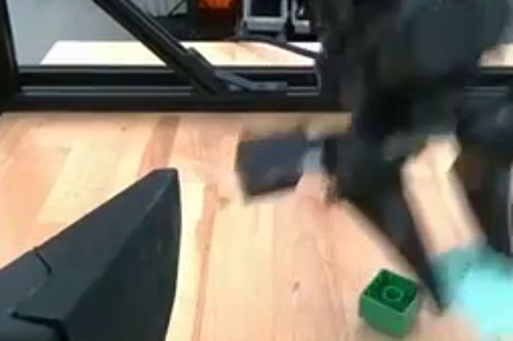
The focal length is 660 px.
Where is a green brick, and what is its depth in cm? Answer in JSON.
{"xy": [390, 301], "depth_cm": 41.5}
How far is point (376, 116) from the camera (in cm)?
30.3
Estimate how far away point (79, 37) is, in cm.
279.9
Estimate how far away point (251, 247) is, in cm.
49.0
